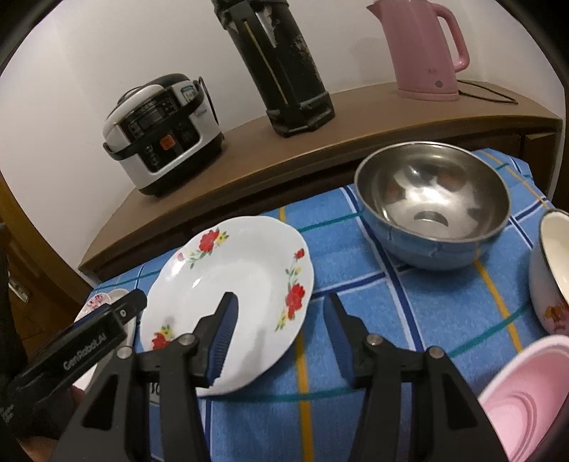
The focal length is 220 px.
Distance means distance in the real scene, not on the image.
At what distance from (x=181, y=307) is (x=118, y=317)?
8.5 centimetres

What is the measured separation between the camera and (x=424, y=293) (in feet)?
0.427

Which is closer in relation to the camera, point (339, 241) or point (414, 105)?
point (339, 241)

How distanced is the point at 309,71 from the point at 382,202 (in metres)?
0.248

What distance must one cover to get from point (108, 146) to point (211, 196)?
25.6 centimetres

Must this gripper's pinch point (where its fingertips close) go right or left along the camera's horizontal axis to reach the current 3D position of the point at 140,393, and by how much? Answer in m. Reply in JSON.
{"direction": "left", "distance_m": 0.051}

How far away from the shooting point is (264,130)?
405 millimetres

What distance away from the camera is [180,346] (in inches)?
2.75

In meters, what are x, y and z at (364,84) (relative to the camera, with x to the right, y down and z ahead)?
(0.251, -0.460, 0.473)

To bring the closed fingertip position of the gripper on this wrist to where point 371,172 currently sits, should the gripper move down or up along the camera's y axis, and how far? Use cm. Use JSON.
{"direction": "up", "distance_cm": 9.5}

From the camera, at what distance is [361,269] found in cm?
16.7

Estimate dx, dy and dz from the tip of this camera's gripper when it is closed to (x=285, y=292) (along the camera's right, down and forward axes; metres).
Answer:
(0.004, 0.001, 0.035)

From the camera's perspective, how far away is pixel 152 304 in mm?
195

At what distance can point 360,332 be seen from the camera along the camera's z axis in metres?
0.081

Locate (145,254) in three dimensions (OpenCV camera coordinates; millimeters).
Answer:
(-242, 21, 349)

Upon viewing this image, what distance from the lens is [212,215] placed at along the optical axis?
306 millimetres

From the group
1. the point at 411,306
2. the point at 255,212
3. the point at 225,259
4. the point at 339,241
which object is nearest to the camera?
the point at 411,306

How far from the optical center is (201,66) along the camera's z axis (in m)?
0.428

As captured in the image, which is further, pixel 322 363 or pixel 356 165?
pixel 356 165

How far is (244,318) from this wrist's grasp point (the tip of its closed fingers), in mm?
60

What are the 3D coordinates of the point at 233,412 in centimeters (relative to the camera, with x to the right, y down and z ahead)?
(-3.2, 12.2, 12.1)

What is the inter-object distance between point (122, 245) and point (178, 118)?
247 millimetres

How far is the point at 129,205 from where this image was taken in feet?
1.557

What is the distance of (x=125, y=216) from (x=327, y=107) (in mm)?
481

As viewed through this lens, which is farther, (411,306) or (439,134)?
(439,134)

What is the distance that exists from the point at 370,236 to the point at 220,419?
19.6 centimetres

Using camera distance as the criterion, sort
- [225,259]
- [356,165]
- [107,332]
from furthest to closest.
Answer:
[356,165] > [225,259] > [107,332]
